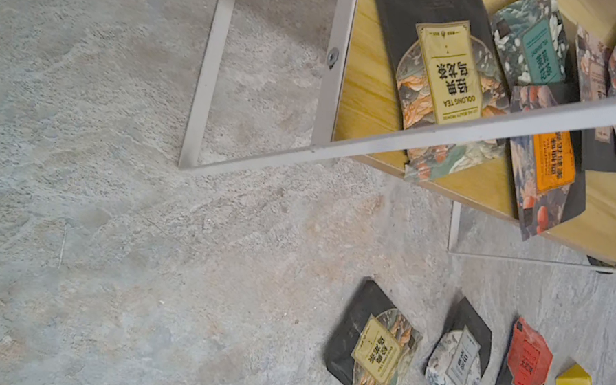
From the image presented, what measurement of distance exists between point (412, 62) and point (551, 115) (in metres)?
0.103

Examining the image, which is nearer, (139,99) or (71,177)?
(71,177)

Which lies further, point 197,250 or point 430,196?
point 430,196

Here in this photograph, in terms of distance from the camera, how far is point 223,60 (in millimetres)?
325

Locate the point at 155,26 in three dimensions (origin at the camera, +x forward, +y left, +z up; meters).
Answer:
(0.300, 0.099, 0.101)

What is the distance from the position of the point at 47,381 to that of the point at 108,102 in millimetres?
149

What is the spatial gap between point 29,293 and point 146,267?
0.197 feet

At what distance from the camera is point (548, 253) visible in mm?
558

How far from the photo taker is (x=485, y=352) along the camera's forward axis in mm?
473

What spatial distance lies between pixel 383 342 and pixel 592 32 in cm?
27.7

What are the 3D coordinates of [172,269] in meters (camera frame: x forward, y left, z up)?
(0.305, 0.086, -0.045)

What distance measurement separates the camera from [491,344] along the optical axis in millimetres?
478

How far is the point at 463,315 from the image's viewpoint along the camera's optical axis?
0.452 m

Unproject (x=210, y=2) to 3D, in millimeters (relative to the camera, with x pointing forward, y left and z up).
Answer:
(320, 68, 125)

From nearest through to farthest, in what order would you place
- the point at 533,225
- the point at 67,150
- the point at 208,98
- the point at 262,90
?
the point at 533,225 → the point at 67,150 → the point at 208,98 → the point at 262,90

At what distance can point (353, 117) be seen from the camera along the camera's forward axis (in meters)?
0.184

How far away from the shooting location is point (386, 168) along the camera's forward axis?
20.2 cm

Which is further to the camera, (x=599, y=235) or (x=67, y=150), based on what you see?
(x=599, y=235)

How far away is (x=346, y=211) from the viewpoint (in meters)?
0.385

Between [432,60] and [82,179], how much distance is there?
0.206 m

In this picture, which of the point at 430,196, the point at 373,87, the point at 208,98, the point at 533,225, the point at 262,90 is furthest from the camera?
the point at 430,196

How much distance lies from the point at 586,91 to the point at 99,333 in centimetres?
32.5

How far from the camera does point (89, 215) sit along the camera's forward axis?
27.9 cm
